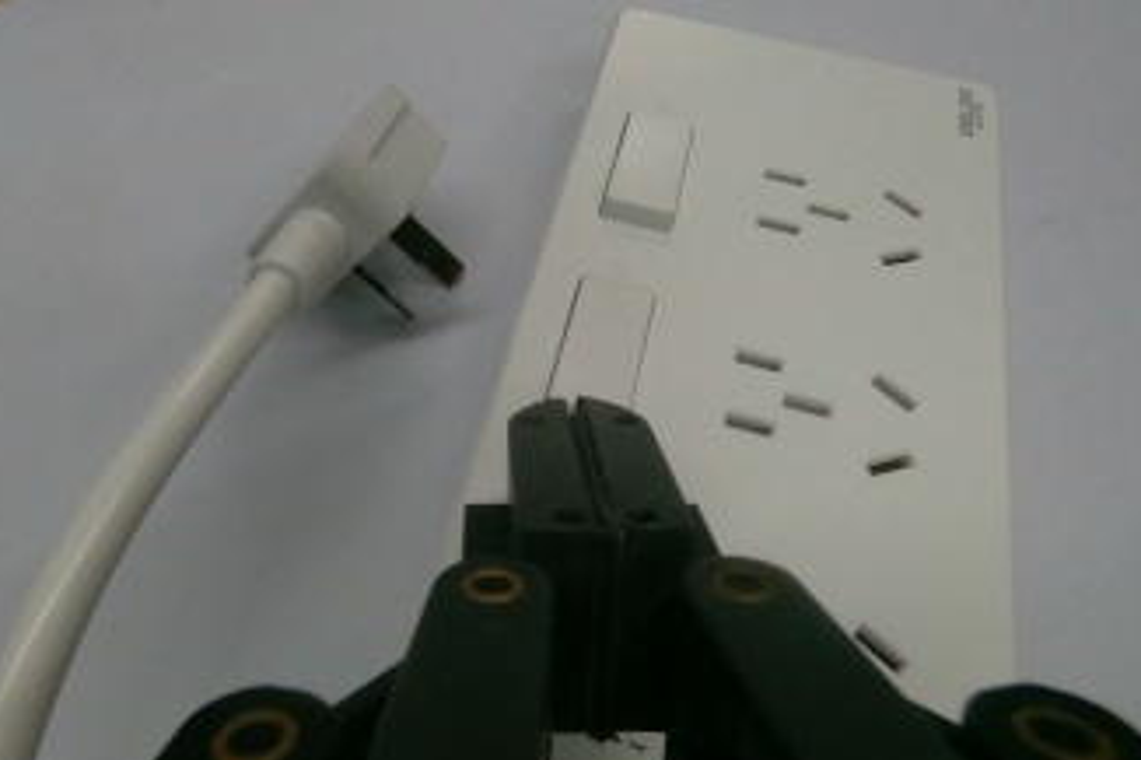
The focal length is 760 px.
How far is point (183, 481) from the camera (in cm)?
14.5
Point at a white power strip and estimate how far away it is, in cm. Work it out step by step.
Location: (764, 302)
Edges: (541, 265), (1001, 413)
Size in the image = √((1001 - 541)² + (413 - 265)²) = 483 px
Actual size ≈ 8.3 cm
Depth = focal length × actual size / size in the image = 760 × 8.3 / 483 = 13.1 cm
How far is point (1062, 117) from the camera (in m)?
0.196
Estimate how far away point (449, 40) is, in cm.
20.1
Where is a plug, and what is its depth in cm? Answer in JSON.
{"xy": [348, 211], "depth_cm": 13.1}
